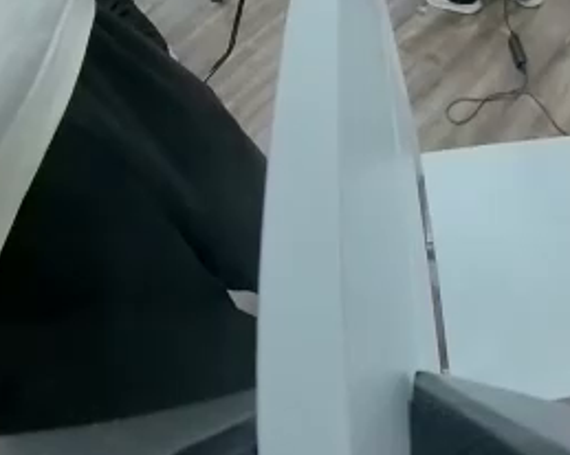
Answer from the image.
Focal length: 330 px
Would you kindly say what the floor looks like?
Greyish-brown wood-look planks
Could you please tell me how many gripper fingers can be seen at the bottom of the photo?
Two gripper fingers can be seen.
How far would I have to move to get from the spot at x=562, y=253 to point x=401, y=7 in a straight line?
1.344 meters
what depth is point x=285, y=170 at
0.076 meters
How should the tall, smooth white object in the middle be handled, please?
Grip both sides gently and evenly
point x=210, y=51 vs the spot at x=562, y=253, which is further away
point x=210, y=51
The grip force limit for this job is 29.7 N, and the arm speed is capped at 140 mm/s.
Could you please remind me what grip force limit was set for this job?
The grip force limit is 29.7 N.
